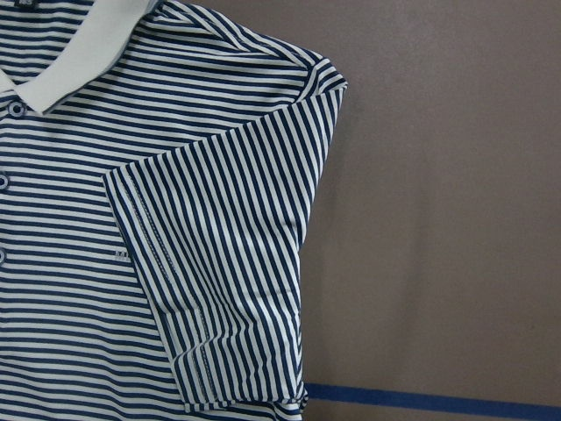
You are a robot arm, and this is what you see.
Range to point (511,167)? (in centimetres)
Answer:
~25.8cm
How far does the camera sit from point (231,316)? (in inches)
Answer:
~9.8in
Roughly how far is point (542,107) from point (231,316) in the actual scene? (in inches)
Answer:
~9.4in
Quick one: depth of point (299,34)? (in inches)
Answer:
~10.7in
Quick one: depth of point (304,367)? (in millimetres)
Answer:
~259mm
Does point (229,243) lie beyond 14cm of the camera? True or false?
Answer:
true
